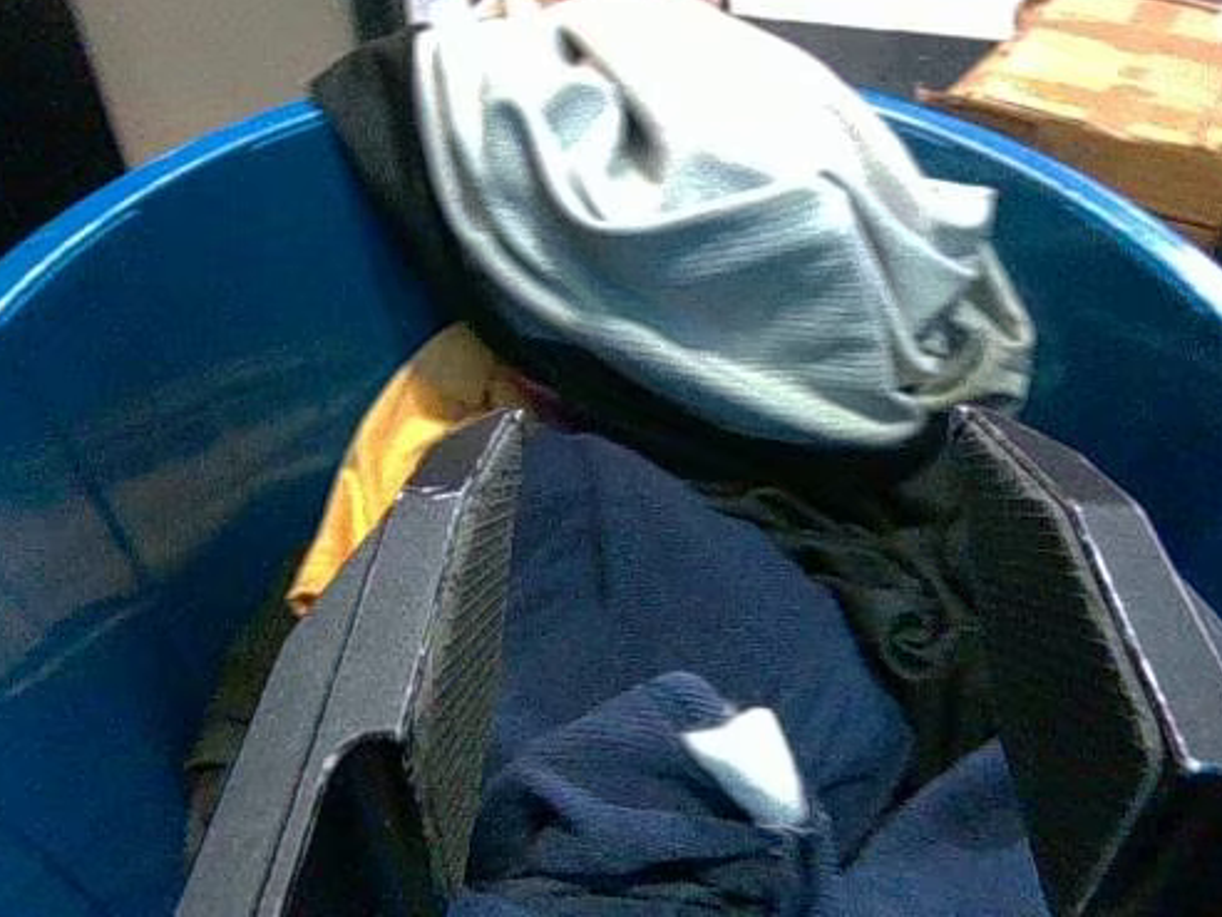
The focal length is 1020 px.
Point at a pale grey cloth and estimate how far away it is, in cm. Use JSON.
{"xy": [676, 209], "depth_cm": 24.6}
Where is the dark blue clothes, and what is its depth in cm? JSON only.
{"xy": [664, 679], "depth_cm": 19.8}
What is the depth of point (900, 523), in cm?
29.4
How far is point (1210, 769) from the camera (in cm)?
6.3
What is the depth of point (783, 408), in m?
0.265
